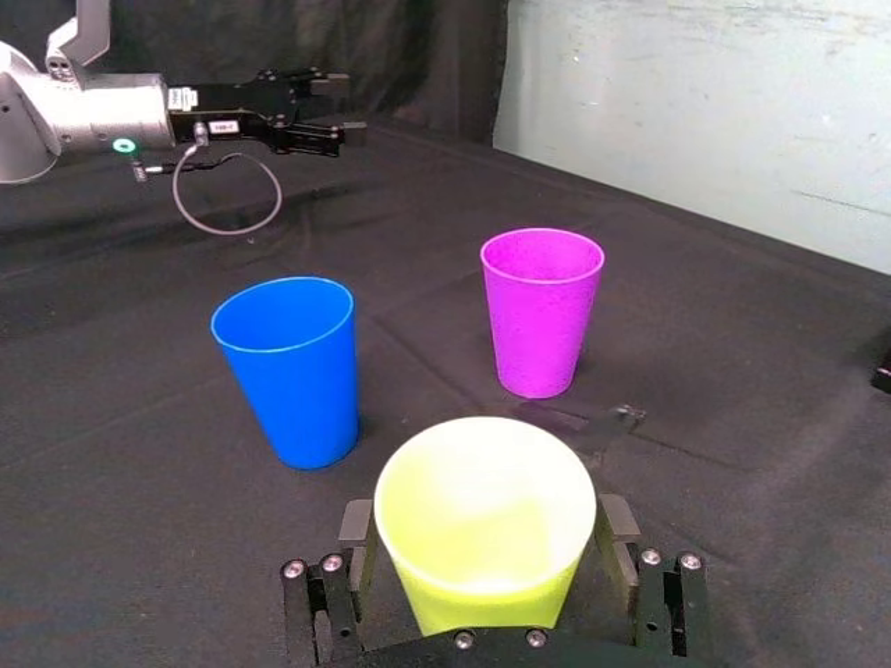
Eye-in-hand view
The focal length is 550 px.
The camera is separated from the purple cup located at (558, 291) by 26.3 cm.
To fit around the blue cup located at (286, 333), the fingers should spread 5.5 cm.
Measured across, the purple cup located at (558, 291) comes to 5.3 cm.
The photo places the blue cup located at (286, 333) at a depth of 28.4 cm.
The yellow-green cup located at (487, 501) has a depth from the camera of 19.2 cm.
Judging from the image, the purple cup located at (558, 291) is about 9.5 cm long.
